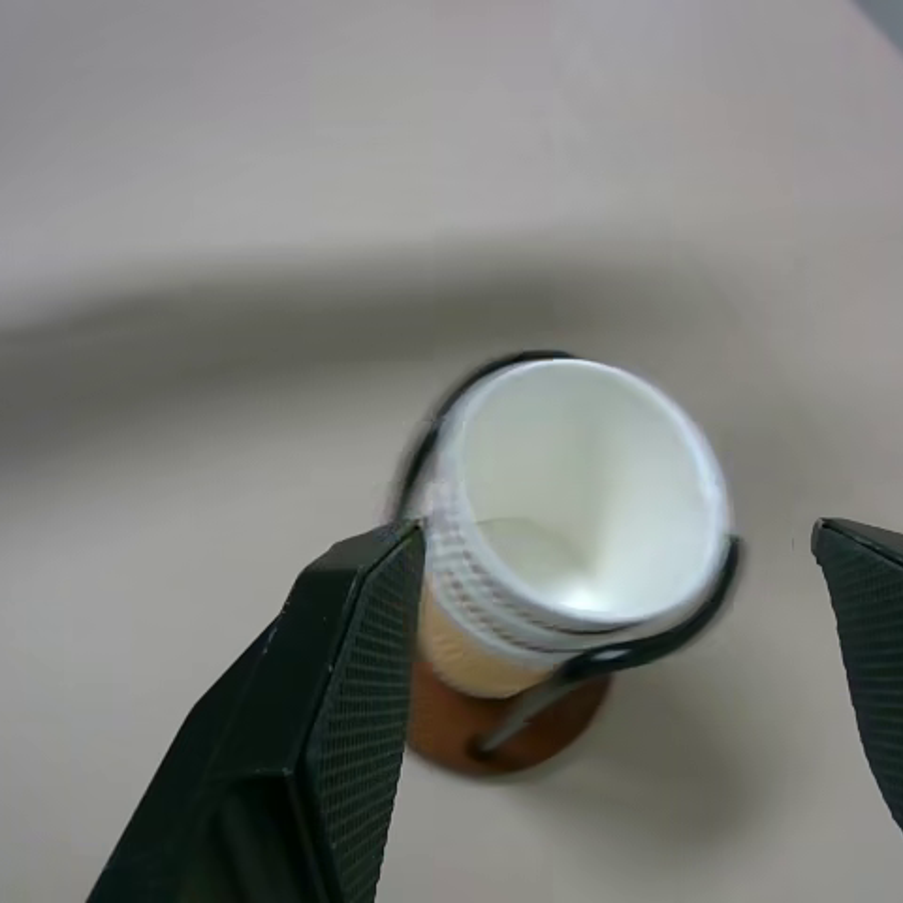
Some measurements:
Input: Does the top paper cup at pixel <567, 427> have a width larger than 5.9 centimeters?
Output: yes
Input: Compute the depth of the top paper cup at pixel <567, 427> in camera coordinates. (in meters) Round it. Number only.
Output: 0.23
